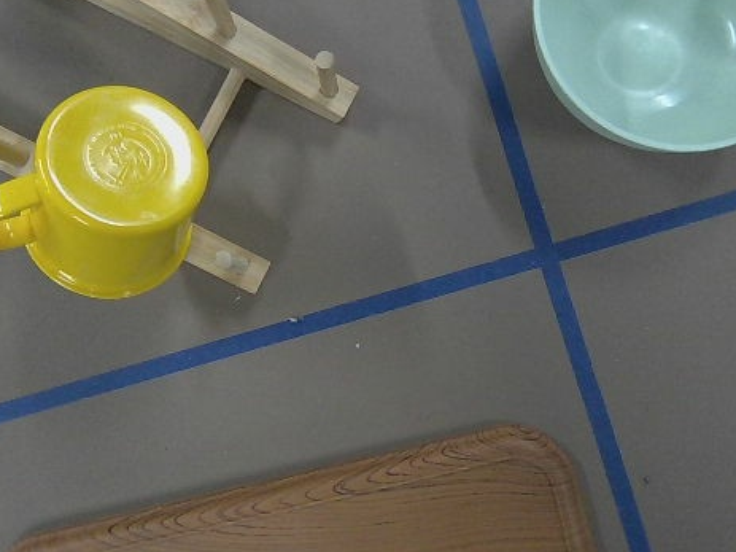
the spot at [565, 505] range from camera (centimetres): 37.0
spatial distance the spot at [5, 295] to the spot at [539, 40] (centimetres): 30.0
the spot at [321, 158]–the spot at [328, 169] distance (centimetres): 0.7
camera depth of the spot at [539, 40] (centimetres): 33.3
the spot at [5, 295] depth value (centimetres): 38.8
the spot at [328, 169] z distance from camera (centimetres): 39.1
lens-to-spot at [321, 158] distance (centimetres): 39.2
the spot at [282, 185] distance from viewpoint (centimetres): 39.1
